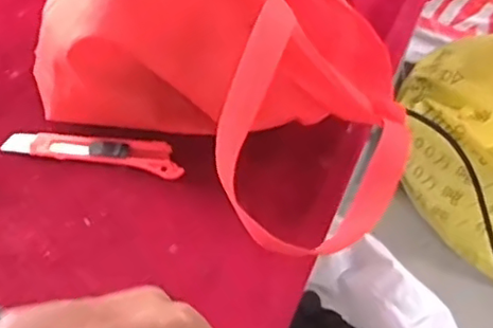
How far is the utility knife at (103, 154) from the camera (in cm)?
58.0
